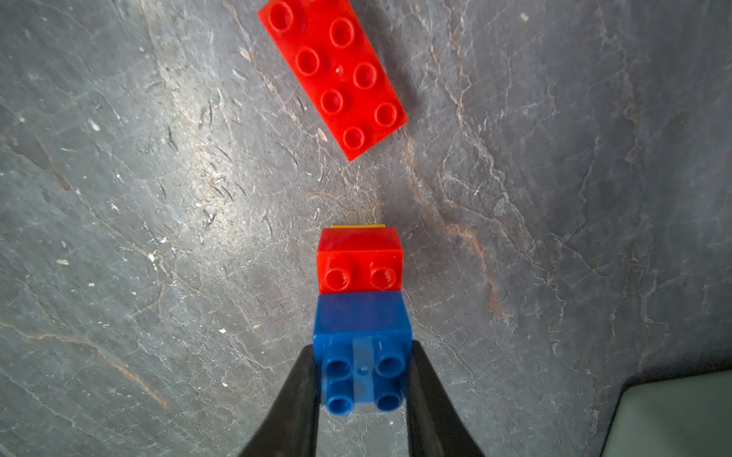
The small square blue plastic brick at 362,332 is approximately 0.031 meters in width.
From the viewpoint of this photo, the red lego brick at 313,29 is 0.098 meters away.
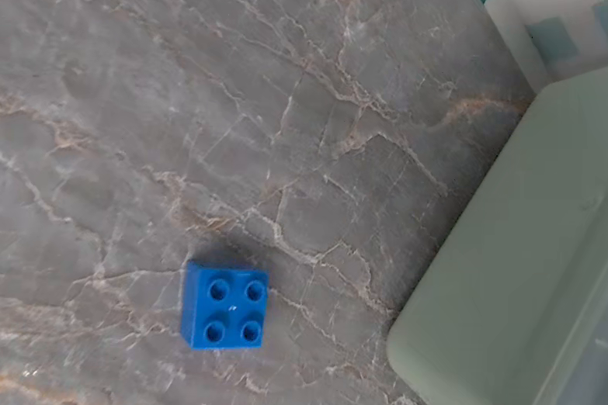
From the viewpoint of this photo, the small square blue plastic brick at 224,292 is 0.219 meters away.
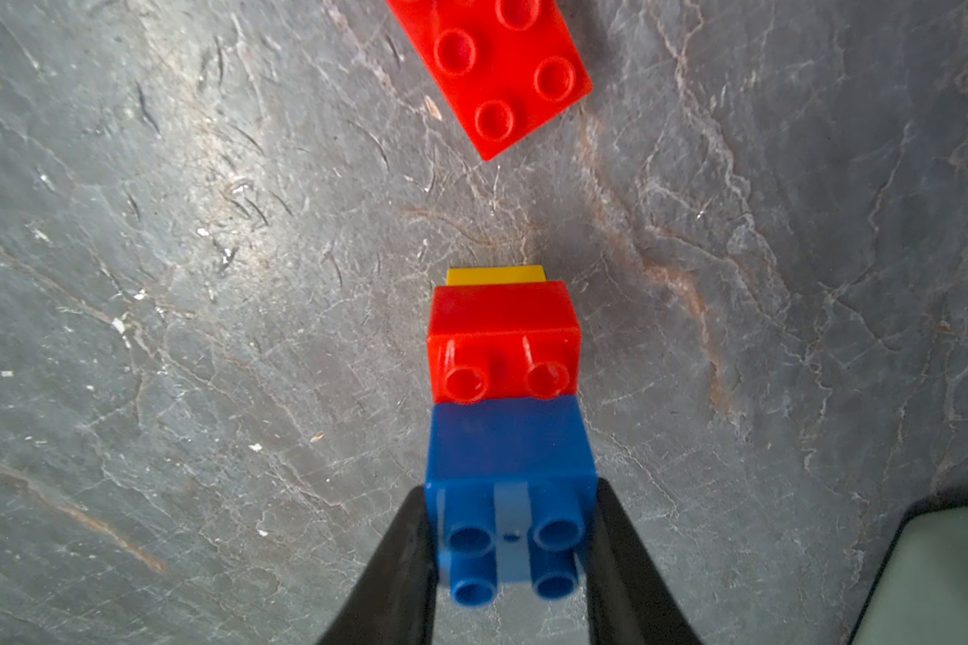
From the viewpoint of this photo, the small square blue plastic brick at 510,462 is 0.082 meters away.
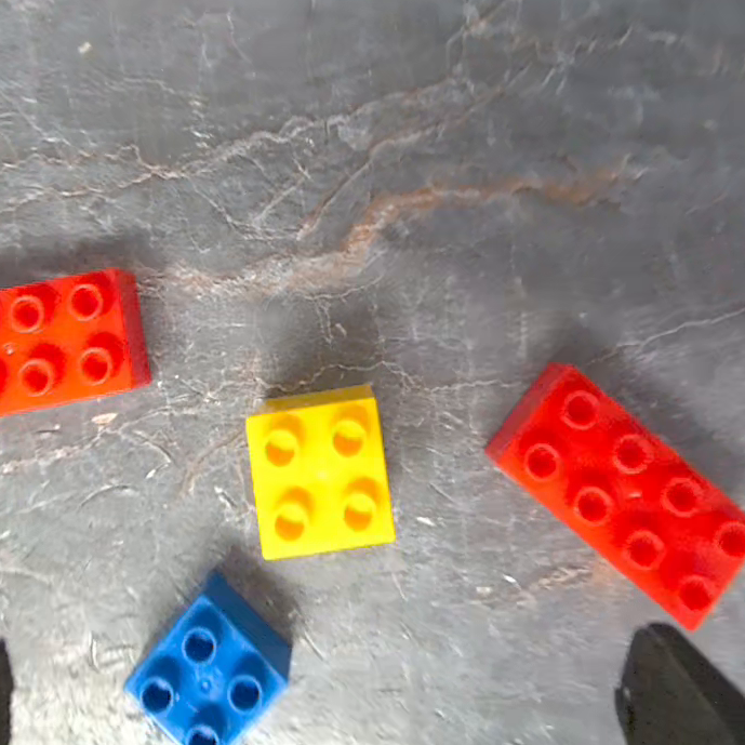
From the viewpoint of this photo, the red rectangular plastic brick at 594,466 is 0.191 meters away.
